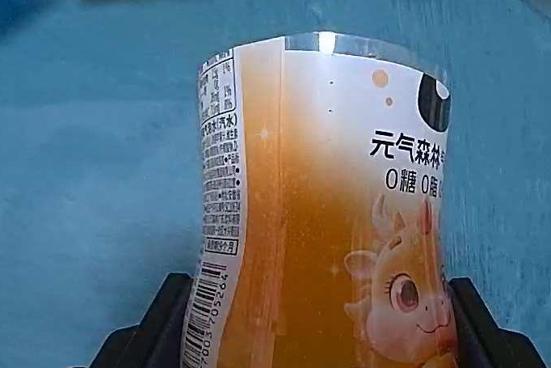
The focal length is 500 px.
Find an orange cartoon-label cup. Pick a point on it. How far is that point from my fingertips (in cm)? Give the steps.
Where the fingertips would meet: pixel (321, 288), depth ≈ 13.1 cm
Orange cartoon-label cup: pixel (317, 350), depth ≈ 7.5 cm
Forward = object depth - fingertip depth = 7.5 - 13.1 = -5.6 cm
Right of the fingertips ≈ 0.0 cm
Down from the fingertips ≈ -0.5 cm
Total distance = sqrt(forward^2 + right^2 + down^2) = sqrt((-5.6)^2 + 0.0^2 + (-0.5)^2) = 5.6 cm
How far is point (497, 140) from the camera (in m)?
0.19
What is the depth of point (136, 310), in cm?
14.8
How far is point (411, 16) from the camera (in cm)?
19.6
